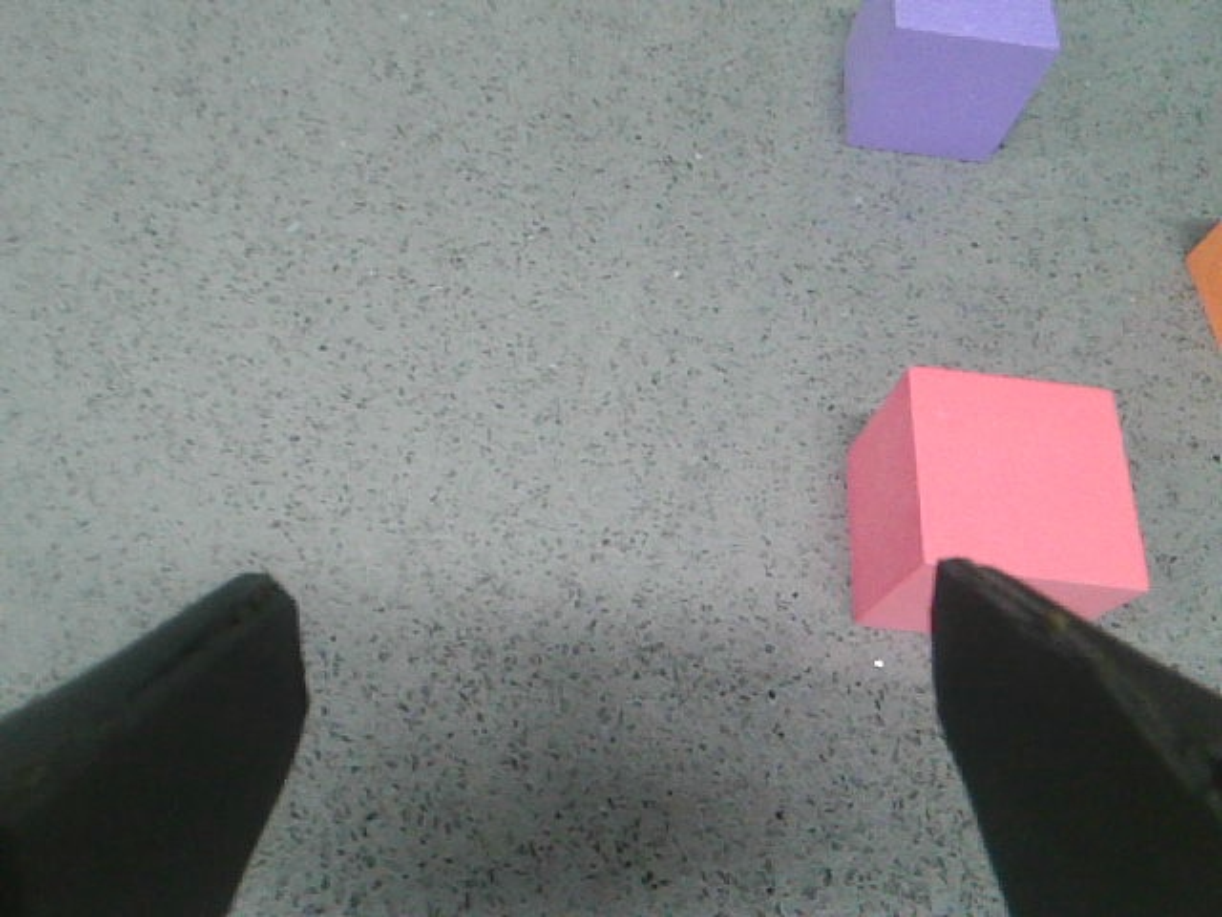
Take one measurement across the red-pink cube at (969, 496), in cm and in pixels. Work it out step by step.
Actual size ≈ 8.0 cm
Endpoints: (849, 503), (1131, 488)
Size in the image = √((1131 - 849)² + (503 - 488)²) = 282 px
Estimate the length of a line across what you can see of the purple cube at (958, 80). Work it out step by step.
Actual size ≈ 7.5 cm
Endpoints: (844, 80), (1041, 80)
Size in the image = 1041 - 844 = 197 px
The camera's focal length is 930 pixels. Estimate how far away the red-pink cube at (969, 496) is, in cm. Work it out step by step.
Depth = focal length × actual size / size in the image = 930 × 8.0 / 282 = 26.4 cm
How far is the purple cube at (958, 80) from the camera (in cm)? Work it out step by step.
Depth = focal length × actual size / size in the image = 930 × 7.5 / 197 = 35.4 cm
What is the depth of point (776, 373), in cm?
33.5
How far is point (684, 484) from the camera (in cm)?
31.2
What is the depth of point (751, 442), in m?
0.321
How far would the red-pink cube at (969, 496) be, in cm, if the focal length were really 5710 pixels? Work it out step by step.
Depth = focal length × actual size / size in the image = 5710 × 8.0 / 282 = 162.0 cm
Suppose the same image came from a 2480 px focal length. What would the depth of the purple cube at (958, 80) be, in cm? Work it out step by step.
Depth = focal length × actual size / size in the image = 2480 × 7.5 / 197 = 94.4 cm
